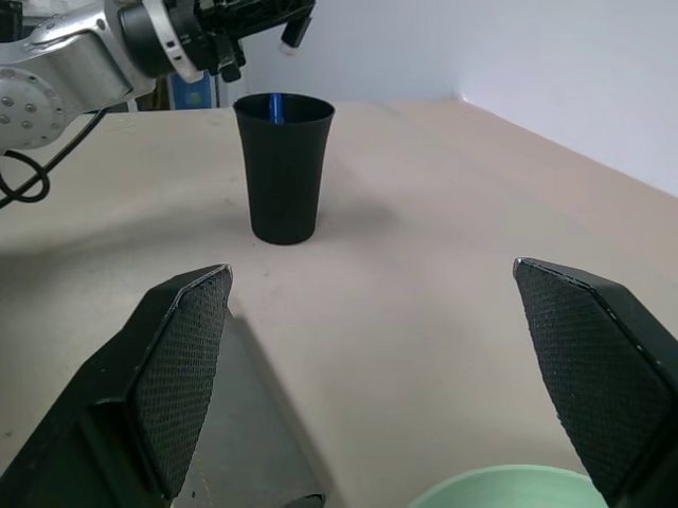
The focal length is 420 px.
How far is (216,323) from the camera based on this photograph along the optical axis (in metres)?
0.09

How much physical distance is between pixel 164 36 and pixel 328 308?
21.0 centimetres

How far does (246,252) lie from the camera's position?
35.8 cm

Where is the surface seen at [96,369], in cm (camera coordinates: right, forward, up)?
(-3.4, 6.1, -1.7)

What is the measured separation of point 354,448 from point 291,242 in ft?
0.64

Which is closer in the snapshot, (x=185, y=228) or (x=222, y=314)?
(x=222, y=314)

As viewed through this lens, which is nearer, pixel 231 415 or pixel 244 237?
pixel 231 415

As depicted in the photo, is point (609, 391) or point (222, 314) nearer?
point (609, 391)

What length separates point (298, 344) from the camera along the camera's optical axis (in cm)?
27.6

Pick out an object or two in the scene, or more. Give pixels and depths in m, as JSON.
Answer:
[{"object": "blue-capped marker", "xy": [274, 107], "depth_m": 0.360}]

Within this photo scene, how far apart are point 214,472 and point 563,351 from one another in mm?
176

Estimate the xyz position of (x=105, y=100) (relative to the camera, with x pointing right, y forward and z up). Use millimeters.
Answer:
(-156, 283, 105)

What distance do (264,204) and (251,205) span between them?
0.059 feet

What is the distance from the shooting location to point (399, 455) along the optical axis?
0.21 metres

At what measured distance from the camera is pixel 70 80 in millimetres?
266

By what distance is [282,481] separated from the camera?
196 mm

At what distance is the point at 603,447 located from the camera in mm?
69

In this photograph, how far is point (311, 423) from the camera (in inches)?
8.93
